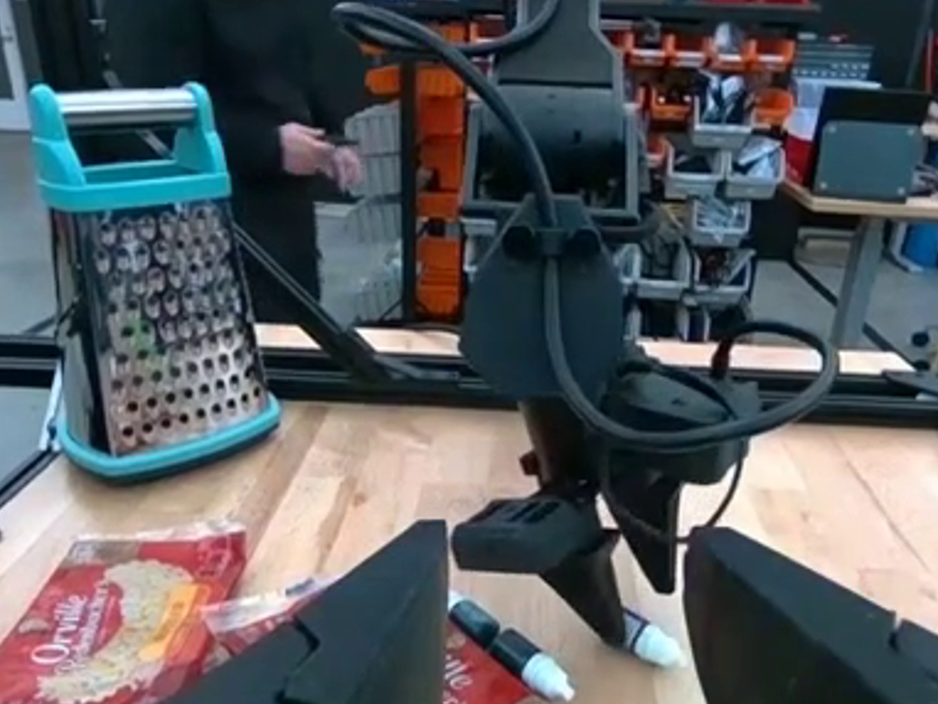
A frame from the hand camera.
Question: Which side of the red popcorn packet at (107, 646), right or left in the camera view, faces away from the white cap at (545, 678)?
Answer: left

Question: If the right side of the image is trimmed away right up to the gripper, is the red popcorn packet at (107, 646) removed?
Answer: no

